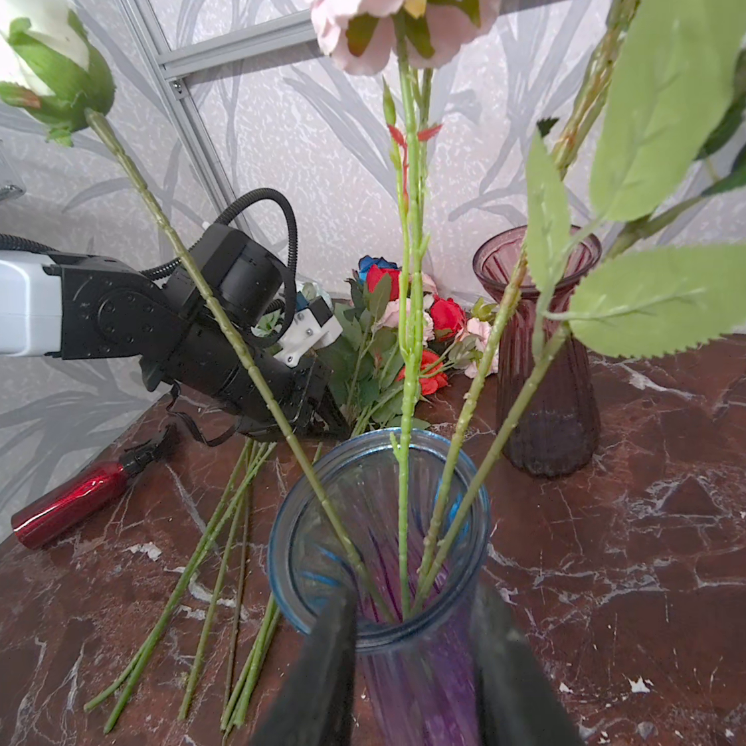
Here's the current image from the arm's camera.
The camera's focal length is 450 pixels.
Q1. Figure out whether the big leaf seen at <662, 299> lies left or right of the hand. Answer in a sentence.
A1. Aligning the TCP with the big leaf seen at <662, 299> requires a shift to the right.

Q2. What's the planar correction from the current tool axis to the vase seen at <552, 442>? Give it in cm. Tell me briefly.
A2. Move the gripper 13.7 centimetres right and 17.2 centimetres down.

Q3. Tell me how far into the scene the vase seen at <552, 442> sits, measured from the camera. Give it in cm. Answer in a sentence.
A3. The vase seen at <552, 442> lies at roughly 41.8 centimetres from the camera.

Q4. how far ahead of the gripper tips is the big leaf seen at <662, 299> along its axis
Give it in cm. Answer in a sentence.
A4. The forward offset of the big leaf seen at <662, 299> from the gripper's fingertips along the gripper's axis is 5.0 centimetres.

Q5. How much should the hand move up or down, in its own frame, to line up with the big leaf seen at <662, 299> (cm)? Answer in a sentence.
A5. The tool-frame vertical offset from the gripper line to the big leaf seen at <662, 299> comes out to 4.5 centimetres up.

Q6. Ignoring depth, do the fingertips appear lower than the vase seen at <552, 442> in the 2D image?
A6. Yes.

